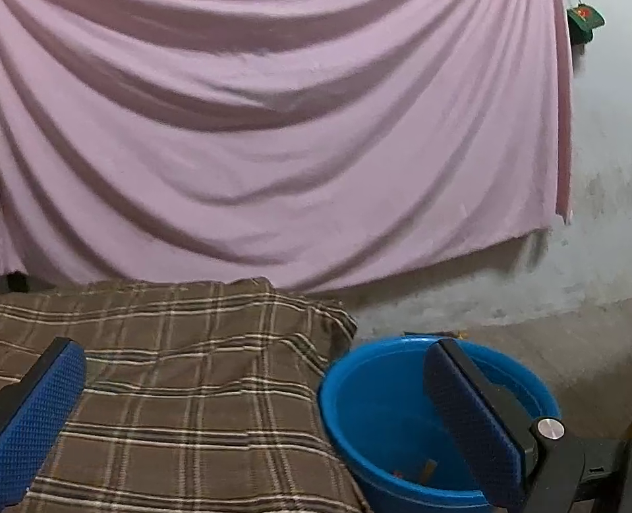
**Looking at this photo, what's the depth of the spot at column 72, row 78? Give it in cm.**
85

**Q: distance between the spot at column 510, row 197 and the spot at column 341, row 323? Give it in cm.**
92

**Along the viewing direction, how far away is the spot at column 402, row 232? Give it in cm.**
111

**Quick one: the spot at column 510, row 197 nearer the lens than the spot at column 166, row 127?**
no

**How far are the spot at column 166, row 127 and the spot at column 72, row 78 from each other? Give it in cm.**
30

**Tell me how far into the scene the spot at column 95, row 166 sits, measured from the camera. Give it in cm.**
90

